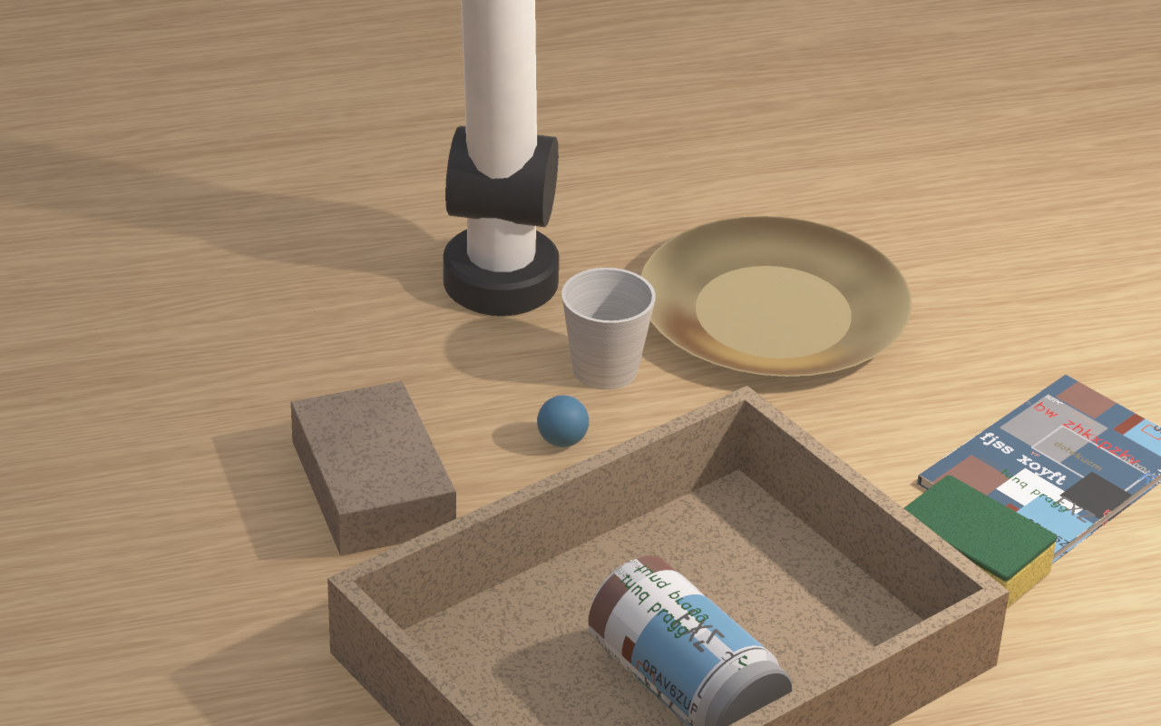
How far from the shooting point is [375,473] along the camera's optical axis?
208.5 centimetres

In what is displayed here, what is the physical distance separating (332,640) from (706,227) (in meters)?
0.620

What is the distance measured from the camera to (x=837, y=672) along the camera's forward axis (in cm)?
187.7

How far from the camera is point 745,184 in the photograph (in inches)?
98.65

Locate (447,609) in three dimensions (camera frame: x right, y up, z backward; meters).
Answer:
(-0.101, -0.187, -2.022)

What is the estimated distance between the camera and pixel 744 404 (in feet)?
6.971

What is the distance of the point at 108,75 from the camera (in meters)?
2.626

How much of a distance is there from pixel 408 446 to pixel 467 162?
0.281 m

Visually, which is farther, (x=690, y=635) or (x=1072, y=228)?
(x=1072, y=228)

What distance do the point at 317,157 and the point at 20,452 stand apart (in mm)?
494

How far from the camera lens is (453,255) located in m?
2.338

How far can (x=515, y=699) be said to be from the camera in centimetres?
194.8

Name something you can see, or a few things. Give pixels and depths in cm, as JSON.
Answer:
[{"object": "jar", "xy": [683, 645], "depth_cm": 189.4}, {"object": "cup", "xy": [607, 325], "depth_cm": 219.4}]

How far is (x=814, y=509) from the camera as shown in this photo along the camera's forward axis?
2.096 metres

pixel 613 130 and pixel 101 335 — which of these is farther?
pixel 613 130

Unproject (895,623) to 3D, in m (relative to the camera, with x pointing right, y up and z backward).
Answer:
(0.240, -0.199, -2.025)

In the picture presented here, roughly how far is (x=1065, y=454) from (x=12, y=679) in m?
0.862

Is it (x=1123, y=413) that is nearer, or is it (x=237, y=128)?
(x=1123, y=413)
